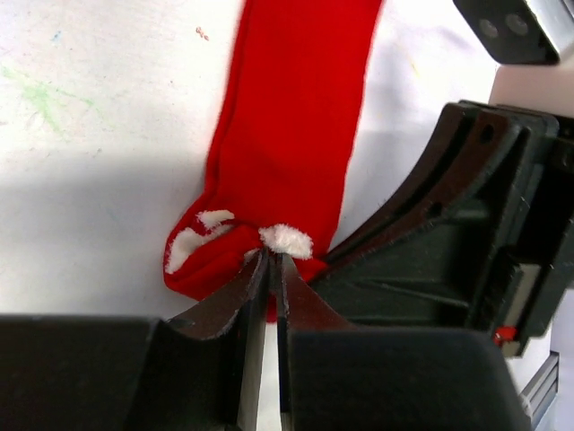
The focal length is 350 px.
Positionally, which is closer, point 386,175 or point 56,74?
point 56,74

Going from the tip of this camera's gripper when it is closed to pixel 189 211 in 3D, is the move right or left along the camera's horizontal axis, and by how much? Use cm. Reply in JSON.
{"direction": "left", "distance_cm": 3.2}

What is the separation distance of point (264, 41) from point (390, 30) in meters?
0.107

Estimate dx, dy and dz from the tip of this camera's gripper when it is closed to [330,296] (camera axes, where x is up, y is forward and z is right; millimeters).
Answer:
(-17, 7, 26)

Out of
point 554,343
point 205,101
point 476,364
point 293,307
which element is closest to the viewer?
point 476,364

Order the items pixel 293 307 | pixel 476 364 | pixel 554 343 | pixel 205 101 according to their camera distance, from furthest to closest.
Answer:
pixel 554 343 > pixel 205 101 > pixel 293 307 > pixel 476 364

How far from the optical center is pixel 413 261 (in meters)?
0.149

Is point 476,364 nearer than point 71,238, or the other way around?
point 476,364

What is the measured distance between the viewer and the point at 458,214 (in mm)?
133

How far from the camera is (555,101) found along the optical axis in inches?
5.08

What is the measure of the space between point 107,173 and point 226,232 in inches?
2.00

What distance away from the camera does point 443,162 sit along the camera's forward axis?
0.150 m

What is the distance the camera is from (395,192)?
0.546 feet

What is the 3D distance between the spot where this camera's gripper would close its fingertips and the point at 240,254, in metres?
0.014

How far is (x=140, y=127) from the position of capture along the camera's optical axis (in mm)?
127

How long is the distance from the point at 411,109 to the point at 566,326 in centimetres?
57.1

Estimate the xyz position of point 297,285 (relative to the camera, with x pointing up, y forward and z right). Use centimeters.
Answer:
(-2.0, 10.4, 0.3)

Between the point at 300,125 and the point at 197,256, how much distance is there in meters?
0.081

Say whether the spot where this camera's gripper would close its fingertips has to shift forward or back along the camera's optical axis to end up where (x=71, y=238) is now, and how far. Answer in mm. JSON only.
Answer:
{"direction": "back", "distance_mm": 34}

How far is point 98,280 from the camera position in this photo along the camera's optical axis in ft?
0.398

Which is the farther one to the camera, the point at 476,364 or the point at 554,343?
the point at 554,343

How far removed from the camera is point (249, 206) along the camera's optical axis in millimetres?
153

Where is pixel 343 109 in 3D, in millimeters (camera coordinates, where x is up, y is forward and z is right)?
(60, 192, 31)

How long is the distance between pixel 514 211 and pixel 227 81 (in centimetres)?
12.4

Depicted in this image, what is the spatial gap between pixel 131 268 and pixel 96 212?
0.078 feet

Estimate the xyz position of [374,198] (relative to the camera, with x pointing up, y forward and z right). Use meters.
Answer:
(0.012, 0.222, 0.056)

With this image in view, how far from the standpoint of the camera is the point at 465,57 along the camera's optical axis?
292 millimetres
